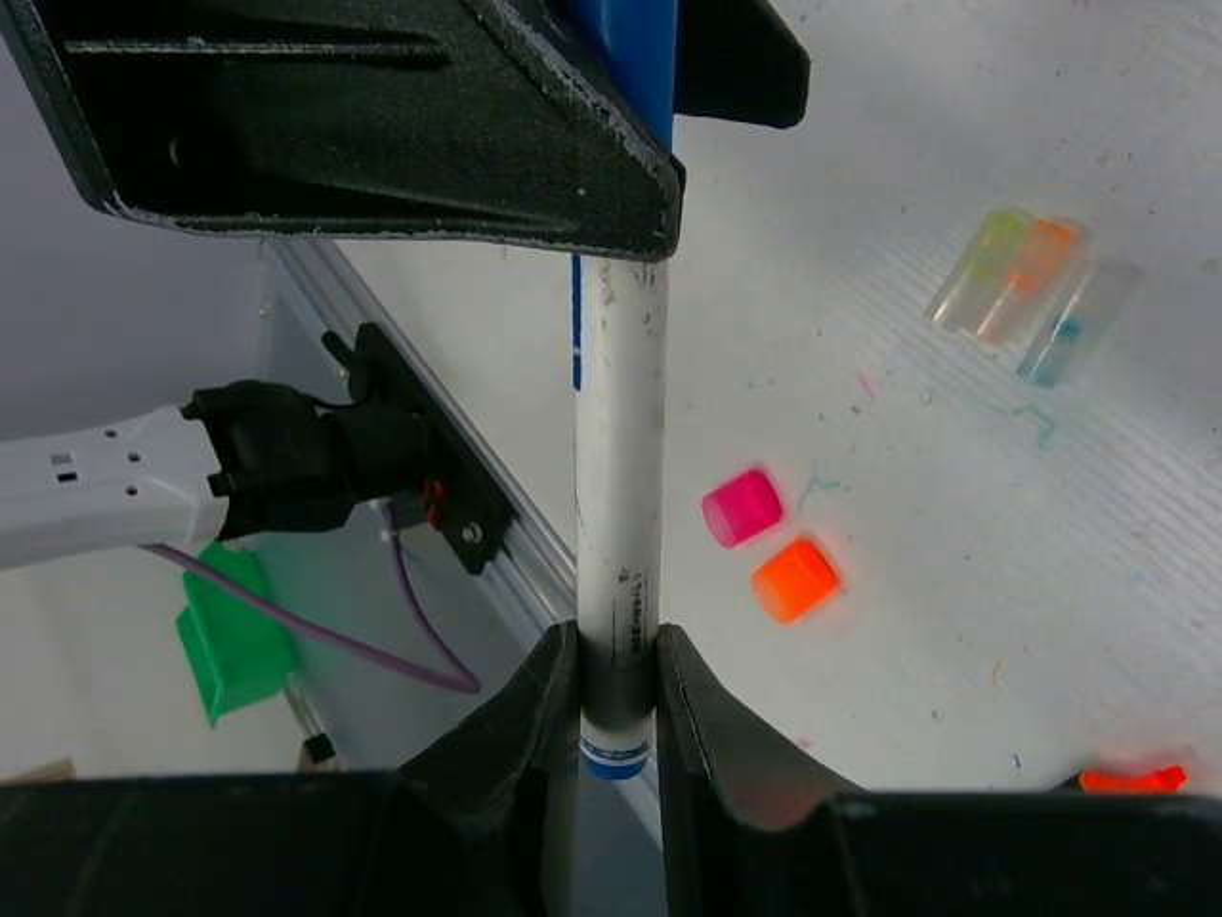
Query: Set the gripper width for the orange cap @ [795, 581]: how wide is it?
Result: ~34 mm
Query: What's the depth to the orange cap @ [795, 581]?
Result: ~310 mm
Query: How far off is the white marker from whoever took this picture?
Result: ~110 mm
